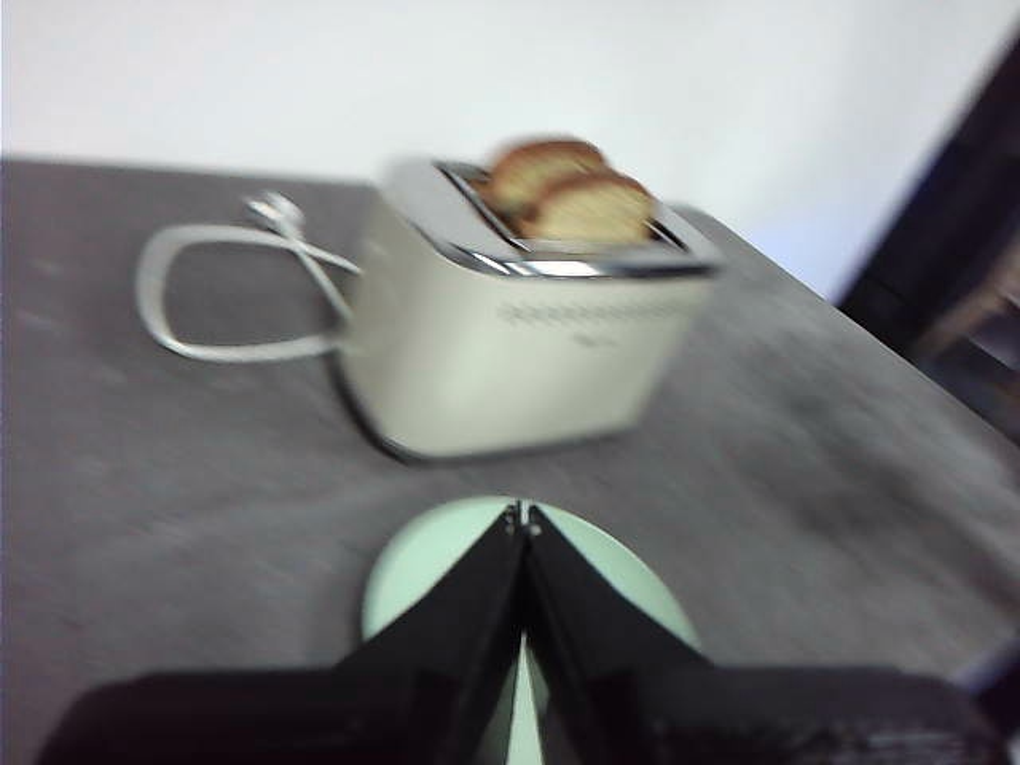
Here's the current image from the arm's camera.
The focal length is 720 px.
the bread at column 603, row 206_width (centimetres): 4
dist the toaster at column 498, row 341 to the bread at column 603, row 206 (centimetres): 11
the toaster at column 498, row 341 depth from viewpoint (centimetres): 45
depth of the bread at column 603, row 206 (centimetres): 47
